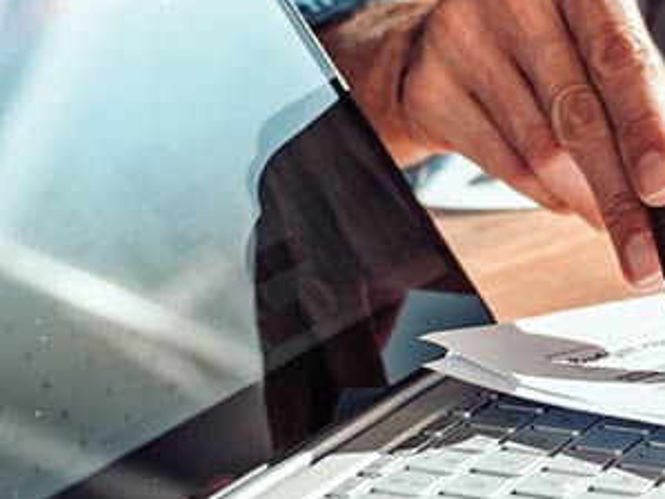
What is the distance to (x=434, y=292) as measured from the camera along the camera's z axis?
760 mm

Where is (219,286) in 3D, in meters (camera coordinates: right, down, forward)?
(-0.03, 0.01, 0.68)

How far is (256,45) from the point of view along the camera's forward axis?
2.48 ft

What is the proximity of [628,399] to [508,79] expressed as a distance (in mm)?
281

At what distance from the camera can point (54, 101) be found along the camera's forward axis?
2.17 ft

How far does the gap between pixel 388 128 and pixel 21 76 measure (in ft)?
1.34

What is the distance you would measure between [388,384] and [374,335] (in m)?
0.02

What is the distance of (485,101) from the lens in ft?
3.15

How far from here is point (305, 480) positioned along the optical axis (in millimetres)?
630

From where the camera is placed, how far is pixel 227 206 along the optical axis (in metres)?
0.70

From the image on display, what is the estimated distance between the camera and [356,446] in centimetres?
65

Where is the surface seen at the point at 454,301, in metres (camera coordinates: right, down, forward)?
(0.04, 0.02, 0.77)

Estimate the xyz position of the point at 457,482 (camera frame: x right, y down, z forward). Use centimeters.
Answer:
(3, 7, 62)

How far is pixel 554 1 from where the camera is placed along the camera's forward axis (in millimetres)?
901

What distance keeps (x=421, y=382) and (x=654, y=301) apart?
0.49 ft

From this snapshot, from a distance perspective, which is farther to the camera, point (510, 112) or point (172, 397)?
point (510, 112)

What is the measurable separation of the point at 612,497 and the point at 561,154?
1.07 ft

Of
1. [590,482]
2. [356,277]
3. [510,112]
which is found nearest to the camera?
[590,482]

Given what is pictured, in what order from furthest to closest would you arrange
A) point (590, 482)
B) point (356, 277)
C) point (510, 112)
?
point (510, 112) > point (356, 277) > point (590, 482)

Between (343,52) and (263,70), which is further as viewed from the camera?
(343,52)

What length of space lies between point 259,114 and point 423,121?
282 millimetres

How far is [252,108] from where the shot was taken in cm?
74

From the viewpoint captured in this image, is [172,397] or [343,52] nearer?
[172,397]
